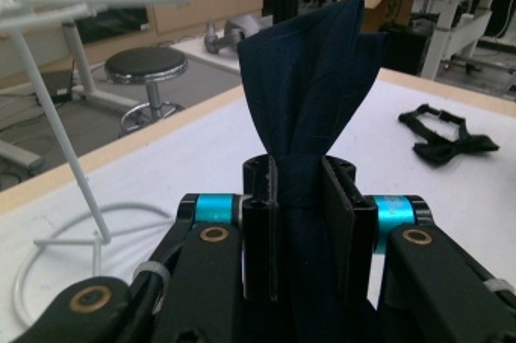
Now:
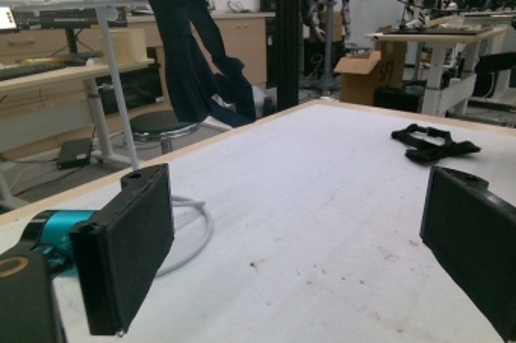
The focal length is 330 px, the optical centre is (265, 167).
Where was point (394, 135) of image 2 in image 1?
[401, 118]
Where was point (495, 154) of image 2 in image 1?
[514, 153]
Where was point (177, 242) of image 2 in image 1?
hidden
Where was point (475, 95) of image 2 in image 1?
[486, 35]
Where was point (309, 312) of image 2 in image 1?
out of view
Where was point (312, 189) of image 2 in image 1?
hidden
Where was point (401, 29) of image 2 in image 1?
out of view
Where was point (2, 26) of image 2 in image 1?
out of view
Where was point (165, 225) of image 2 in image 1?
on the gripper
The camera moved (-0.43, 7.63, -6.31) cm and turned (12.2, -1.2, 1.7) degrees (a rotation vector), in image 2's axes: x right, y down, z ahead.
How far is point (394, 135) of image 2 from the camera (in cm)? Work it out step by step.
In image 1: (401, 118)
Lens distortion: small
Without the rotation = (401, 118) rotated by (-12.2, 1.2, -1.7) degrees = (407, 184)
Parallax in y = 184 - 135 = 49 px
Pixels from centre = 184 - 167 = 17 px
Depth = (focal length × move down - pixels from centre × move ahead) / parallax = (330 × 7.63 - 17 × (-6.31)) / 49 = (2517.9 - (-107.27)) / 49 = 2625.17 / 49 = 53.6 cm
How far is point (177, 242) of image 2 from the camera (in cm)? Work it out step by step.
In image 1: hidden, so can't triangulate
Estimated depth ≈ 30.8 cm
